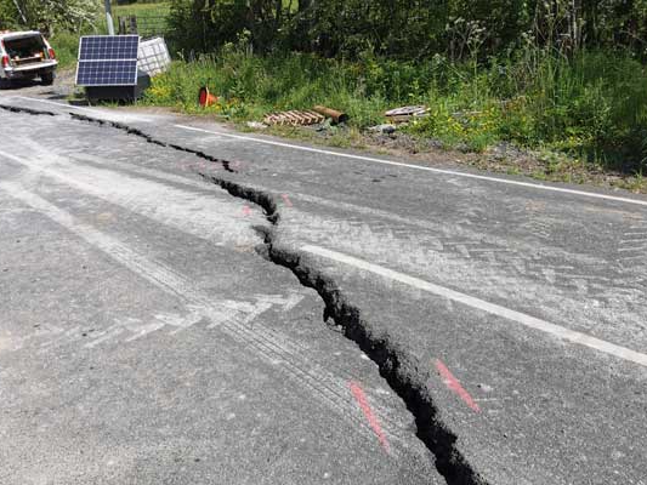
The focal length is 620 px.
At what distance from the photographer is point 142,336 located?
150 inches

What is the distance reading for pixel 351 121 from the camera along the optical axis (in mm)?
11447

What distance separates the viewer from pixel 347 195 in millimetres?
6818

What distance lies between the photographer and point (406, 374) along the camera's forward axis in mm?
3341

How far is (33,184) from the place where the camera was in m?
7.66

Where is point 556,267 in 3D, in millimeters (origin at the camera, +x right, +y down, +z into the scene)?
(1745, 186, 4719)

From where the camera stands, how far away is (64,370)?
3469 millimetres

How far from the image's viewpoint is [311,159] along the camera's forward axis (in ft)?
28.8

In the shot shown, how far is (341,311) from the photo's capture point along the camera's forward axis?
13.4 ft

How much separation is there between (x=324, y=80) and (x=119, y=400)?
1170 centimetres

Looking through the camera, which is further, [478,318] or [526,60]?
[526,60]

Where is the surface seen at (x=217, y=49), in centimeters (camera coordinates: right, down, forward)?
(-344, -630, 2023)

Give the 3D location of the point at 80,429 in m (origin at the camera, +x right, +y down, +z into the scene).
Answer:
(-1.16, 0.90, 2.96)

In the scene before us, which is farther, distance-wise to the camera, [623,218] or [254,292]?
[623,218]

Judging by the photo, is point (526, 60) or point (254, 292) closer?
point (254, 292)

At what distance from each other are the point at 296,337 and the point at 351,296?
0.66 m

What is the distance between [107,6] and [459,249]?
690 inches

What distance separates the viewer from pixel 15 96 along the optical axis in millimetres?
18744

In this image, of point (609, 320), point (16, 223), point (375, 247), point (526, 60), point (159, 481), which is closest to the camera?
point (159, 481)

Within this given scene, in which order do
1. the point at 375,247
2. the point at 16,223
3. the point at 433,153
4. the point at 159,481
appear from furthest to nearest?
the point at 433,153 > the point at 16,223 > the point at 375,247 > the point at 159,481

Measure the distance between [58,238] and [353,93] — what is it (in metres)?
8.19

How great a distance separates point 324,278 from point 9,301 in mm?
2261

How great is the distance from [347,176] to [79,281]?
3902 millimetres
